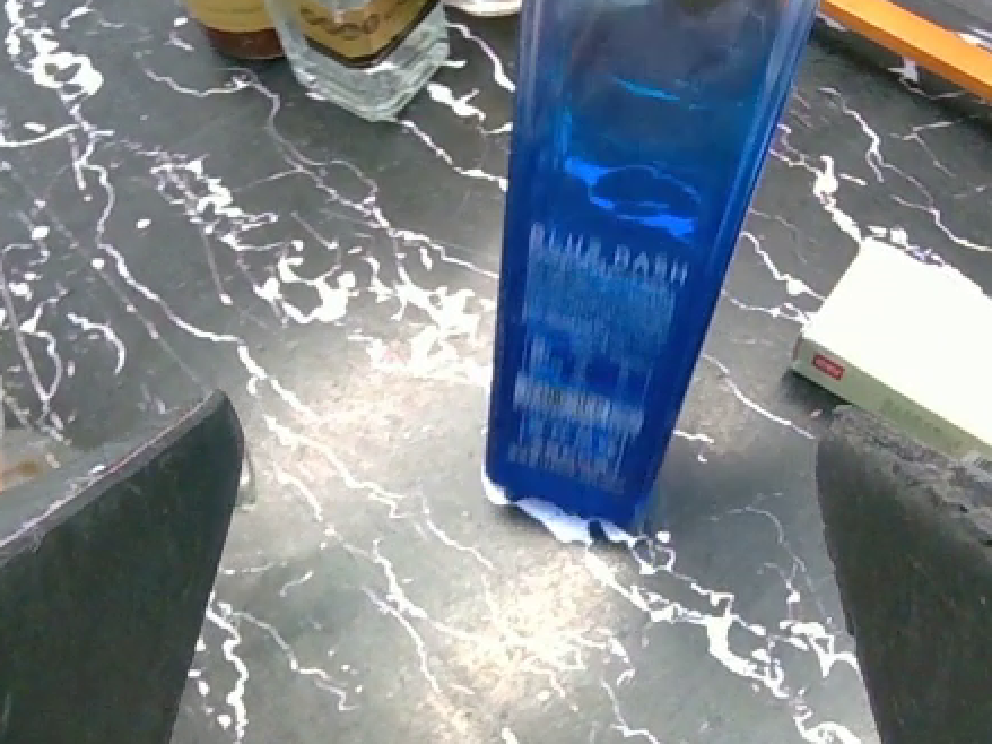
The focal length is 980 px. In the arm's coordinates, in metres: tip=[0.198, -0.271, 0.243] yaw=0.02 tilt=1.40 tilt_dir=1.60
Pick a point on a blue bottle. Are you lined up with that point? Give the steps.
Blue bottle: pixel (656, 82)
Spot straight below the gripper: (550, 673)
Error right in the image: about 0.028 m
Error up in the image: about 0.088 m
Image right, in the arm's axes = (cos(yaw), sin(yaw)) = (cos(0.02), sin(0.02)) = (1.000, 0.020)
Image up, in the arm's axes = (-sin(yaw), cos(yaw)) = (-0.020, 1.000)
Move = error right * image right + error up * image up = 0.028 * (1.000, 0.020) + 0.088 * (-0.020, 1.000) = (0.026, 0.089) m
Target = tip + move = (0.198, -0.271) + (0.026, 0.089) = (0.224, -0.182) m
Length of the move = sqrt(0.026^2 + 0.089^2) = 0.093 m
Lined up (within 0.02 m)? 0.093 >= 0.02, so no
